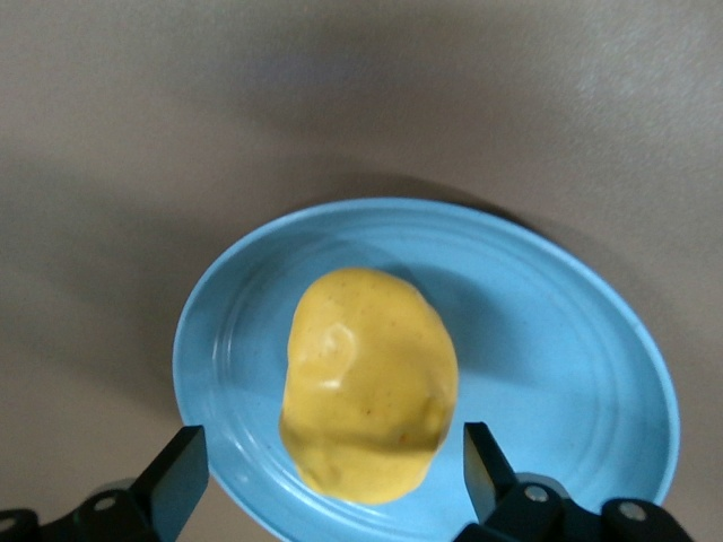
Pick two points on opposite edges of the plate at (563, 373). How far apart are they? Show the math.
True span ≈ 19.1 cm
Edge pixels: (179, 409), (644, 326)
Span in pixels = sqrt((644 - 179)^2 + (409 - 326)^2) = 472 px
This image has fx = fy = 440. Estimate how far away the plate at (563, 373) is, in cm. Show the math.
Depth = focal length * true span / span in pixels = 440 * 19.1 / 472 = 17.8 cm
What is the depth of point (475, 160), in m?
0.148
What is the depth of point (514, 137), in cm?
14.2
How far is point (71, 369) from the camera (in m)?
0.245
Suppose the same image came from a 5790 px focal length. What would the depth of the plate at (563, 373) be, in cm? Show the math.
Depth = focal length * true span / span in pixels = 5790 * 19.1 / 472 = 234.3 cm
